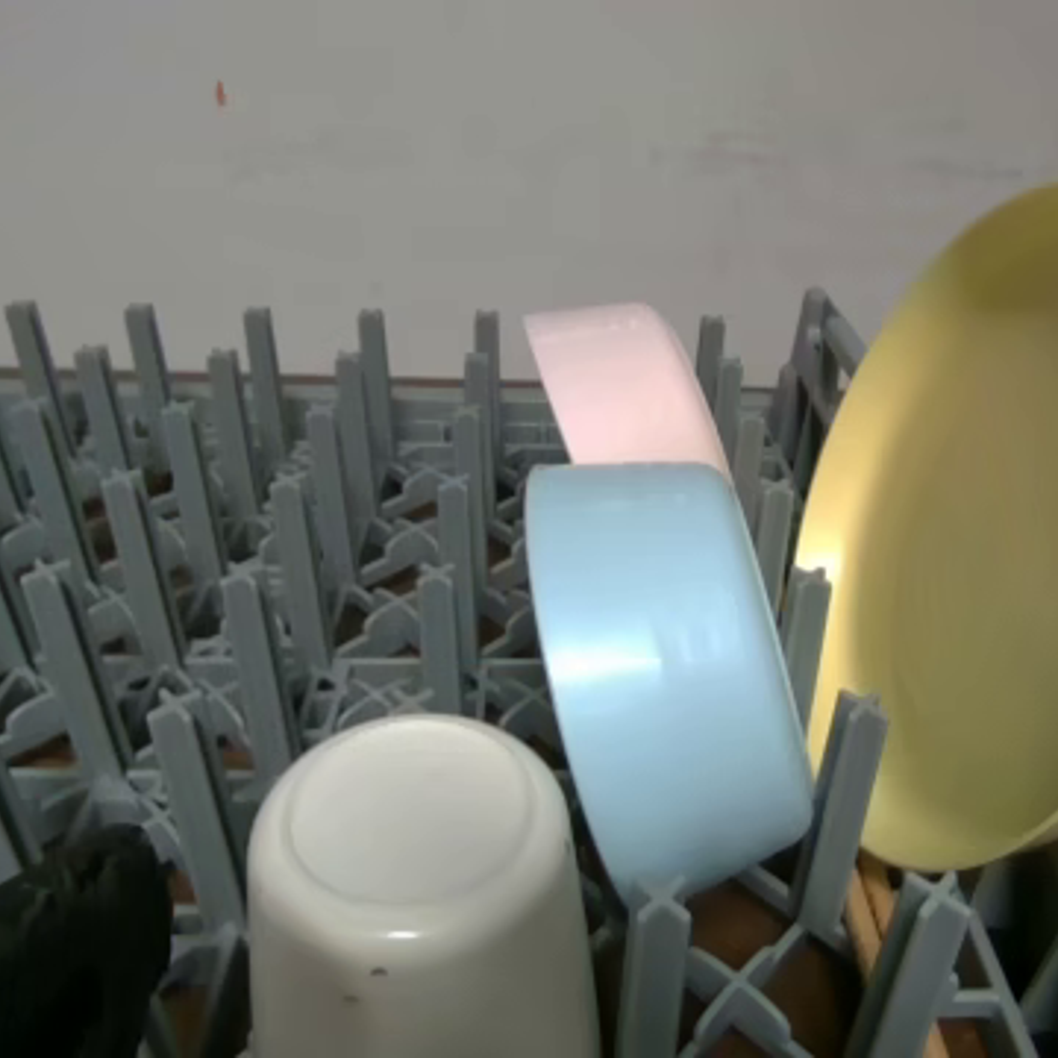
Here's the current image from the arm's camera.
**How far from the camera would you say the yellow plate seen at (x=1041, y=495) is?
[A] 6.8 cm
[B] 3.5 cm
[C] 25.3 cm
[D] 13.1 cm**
[C] 25.3 cm

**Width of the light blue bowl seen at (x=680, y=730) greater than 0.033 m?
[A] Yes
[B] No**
[A] Yes

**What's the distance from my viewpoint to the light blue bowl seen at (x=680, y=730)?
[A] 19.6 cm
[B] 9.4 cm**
[A] 19.6 cm

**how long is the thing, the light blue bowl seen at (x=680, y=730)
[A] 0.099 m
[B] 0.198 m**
[A] 0.099 m

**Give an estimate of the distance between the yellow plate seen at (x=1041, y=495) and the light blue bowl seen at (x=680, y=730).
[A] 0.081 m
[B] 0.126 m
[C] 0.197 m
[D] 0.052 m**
[B] 0.126 m

